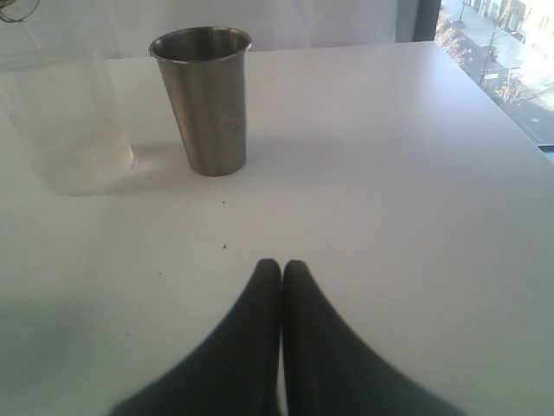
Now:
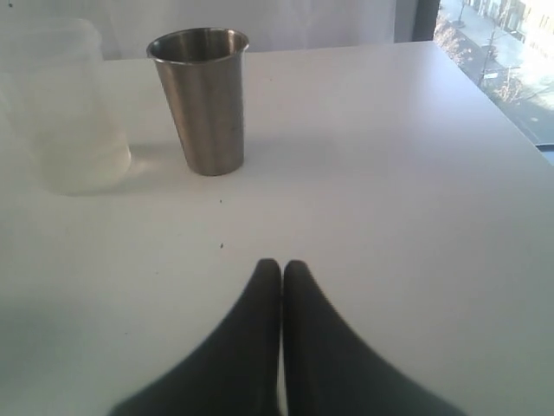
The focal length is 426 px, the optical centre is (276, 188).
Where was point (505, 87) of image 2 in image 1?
[506, 88]
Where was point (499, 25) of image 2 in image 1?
[500, 26]
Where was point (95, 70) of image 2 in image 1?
[97, 69]
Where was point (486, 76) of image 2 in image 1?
[486, 77]
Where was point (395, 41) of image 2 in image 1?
[396, 41]
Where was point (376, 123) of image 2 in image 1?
[379, 123]
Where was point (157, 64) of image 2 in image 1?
[160, 63]
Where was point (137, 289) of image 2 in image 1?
[139, 289]
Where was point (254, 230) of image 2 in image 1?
[256, 231]
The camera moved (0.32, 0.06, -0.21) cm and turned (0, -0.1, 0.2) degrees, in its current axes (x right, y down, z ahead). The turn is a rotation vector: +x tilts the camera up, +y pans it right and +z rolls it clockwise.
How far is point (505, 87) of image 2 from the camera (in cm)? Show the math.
Same point in image 1: (506, 88)
Lens distortion: small
Without the rotation = (506, 88) rotated by (0, 0.1, -0.2) degrees = (507, 87)
Shift in x = 507 - 505 = 2 px, too small to triangulate
Depth ~ 181.1 cm
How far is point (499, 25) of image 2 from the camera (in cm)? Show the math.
Same point in image 1: (500, 26)
Lens distortion: small
Without the rotation = (500, 26) rotated by (0, 0.1, -0.2) degrees = (500, 25)
Shift in x = 500 - 499 = 1 px, too small to triangulate
Depth ~ 184.0 cm
